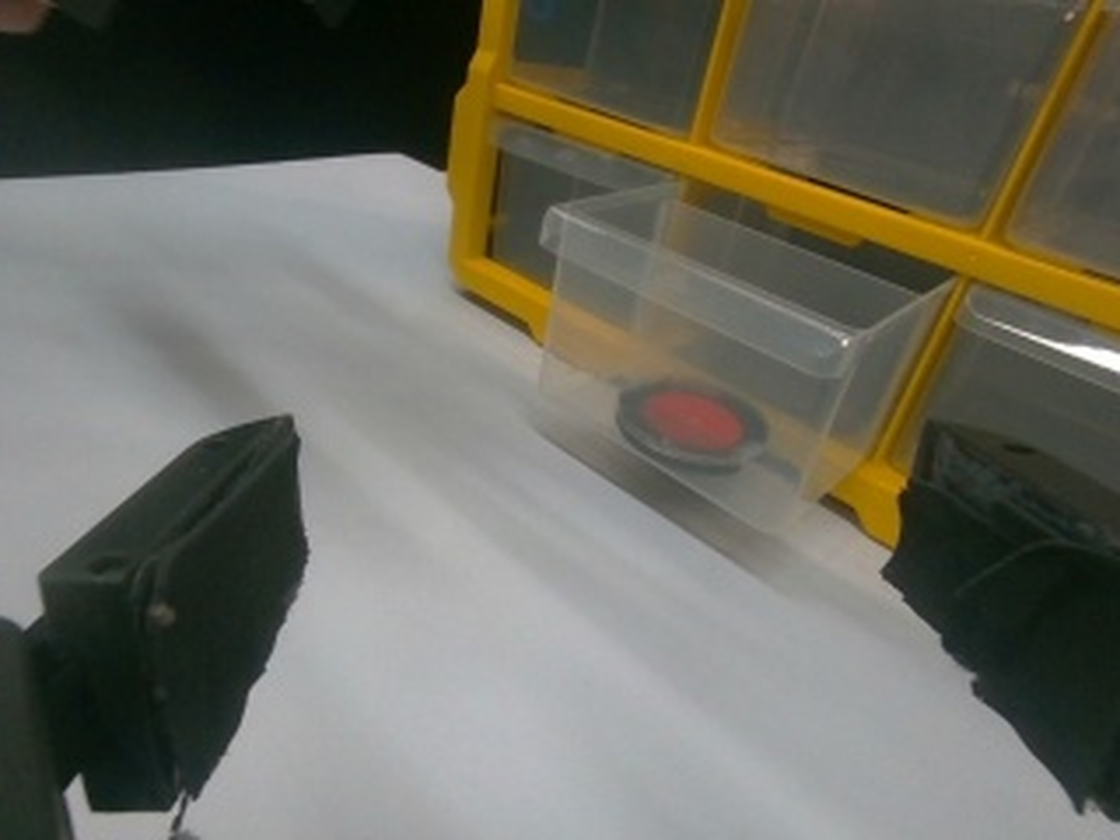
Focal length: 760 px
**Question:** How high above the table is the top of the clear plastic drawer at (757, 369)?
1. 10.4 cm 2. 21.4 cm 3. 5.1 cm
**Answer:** 1

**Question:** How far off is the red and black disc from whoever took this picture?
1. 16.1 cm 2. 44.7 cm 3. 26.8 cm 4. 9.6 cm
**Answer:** 3

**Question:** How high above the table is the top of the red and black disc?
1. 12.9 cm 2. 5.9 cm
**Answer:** 2

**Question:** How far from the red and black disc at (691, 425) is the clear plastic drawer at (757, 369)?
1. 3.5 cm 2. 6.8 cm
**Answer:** 1

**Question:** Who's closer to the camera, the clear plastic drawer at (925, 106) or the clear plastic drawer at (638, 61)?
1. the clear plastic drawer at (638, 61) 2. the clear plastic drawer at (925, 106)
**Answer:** 2

